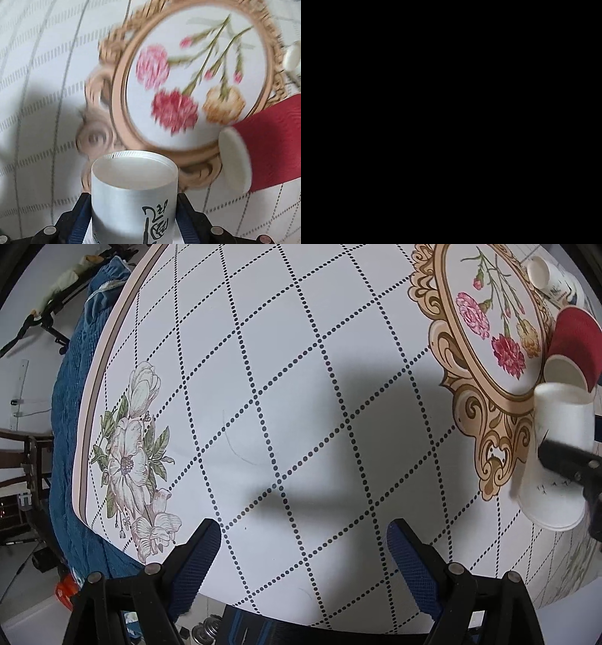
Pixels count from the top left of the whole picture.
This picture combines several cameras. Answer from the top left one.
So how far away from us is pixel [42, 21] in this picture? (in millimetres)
251 mm
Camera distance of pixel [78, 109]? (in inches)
9.4 in
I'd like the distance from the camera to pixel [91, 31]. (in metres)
0.244 m
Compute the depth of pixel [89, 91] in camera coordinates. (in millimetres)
233 mm
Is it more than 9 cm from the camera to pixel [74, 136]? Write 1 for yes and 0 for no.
1
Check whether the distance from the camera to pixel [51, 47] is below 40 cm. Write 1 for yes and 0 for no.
1
